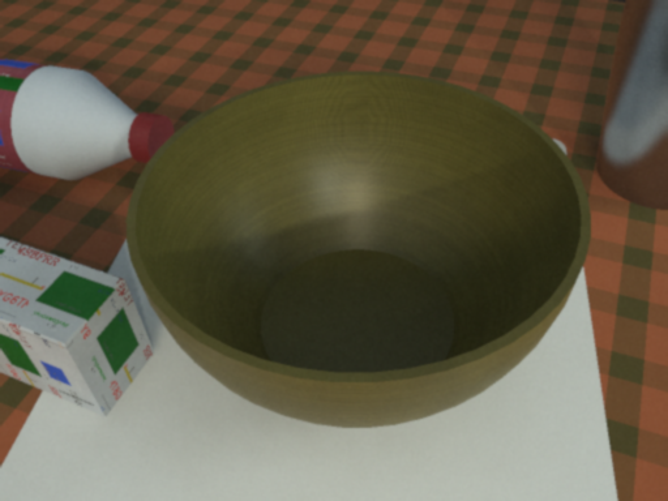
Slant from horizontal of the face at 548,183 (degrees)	82
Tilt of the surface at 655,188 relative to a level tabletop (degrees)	81
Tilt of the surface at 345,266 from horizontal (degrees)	0
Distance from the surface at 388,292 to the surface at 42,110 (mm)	222
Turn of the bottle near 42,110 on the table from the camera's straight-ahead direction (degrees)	70
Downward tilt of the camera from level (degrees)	46
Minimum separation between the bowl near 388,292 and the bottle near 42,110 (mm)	74
